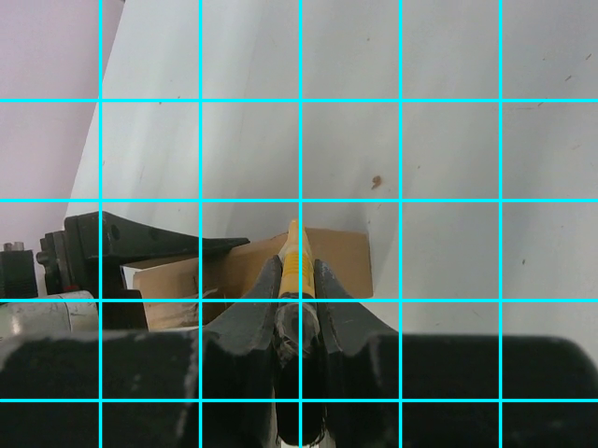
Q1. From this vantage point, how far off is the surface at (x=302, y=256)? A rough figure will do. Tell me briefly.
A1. The depth is 0.13 m.

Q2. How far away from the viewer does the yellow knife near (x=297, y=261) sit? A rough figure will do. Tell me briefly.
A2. 0.13 m, roughly.

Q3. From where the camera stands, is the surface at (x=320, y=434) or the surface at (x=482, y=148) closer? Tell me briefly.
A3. The surface at (x=320, y=434), it seems.

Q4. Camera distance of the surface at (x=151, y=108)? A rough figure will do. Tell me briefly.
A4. About 0.56 m from the camera.

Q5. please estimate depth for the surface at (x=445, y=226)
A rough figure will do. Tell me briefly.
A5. 0.26 m, roughly.

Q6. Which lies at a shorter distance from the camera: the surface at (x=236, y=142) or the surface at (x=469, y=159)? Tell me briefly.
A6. The surface at (x=469, y=159) is nearer the lens.

